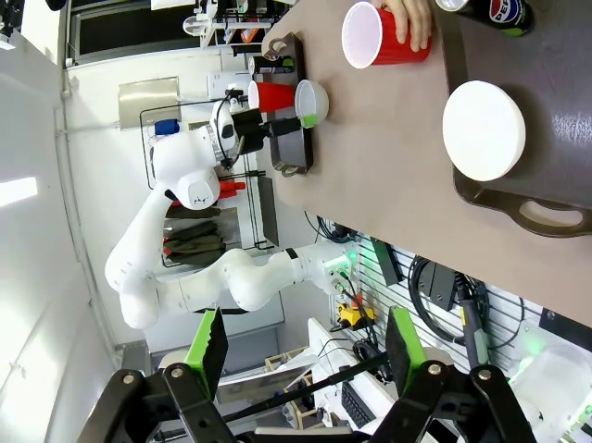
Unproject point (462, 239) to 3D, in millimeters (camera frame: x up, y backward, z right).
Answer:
(-26, -445, 241)

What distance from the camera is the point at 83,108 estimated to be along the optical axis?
354.4 cm

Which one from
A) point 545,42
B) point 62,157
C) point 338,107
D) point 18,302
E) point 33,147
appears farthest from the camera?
point 62,157

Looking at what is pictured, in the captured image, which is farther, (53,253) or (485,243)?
(53,253)

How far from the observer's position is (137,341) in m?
4.428

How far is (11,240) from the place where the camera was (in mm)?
2272

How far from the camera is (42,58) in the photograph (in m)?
2.725

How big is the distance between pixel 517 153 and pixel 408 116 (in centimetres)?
24.1

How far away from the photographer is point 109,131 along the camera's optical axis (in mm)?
3728

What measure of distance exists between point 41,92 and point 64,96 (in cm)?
58.4

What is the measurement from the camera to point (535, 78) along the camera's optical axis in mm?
279

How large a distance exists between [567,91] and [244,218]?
169.57 inches

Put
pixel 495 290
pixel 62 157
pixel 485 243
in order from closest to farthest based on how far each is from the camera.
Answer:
1. pixel 485 243
2. pixel 495 290
3. pixel 62 157

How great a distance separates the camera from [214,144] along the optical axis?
0.627 m

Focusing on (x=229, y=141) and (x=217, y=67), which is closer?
(x=229, y=141)

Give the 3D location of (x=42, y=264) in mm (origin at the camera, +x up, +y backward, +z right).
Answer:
(-437, -2795, -2658)

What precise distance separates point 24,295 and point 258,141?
3088 mm

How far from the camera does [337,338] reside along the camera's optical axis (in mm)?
1185

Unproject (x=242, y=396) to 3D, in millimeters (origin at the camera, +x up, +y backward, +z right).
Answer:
(-591, -1023, -184)

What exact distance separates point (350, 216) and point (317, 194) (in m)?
0.163

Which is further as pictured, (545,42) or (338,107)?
(338,107)

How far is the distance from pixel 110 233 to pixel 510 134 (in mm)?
4579

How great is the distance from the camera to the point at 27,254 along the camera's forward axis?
2.528 metres
